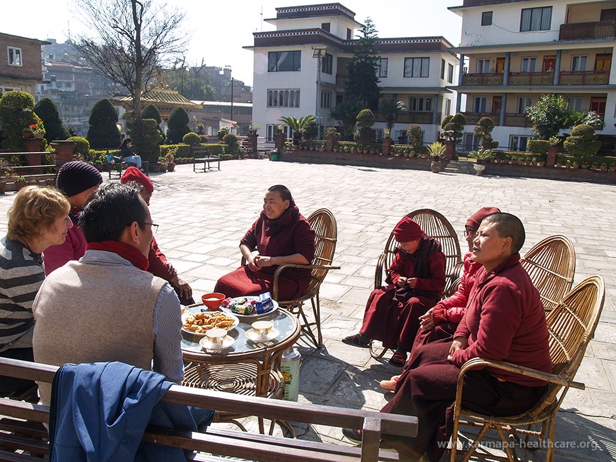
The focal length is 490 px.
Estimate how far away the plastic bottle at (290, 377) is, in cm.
306.8
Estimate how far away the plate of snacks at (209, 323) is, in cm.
291.6
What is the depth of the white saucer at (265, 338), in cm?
275.6
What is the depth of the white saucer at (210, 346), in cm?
264.3
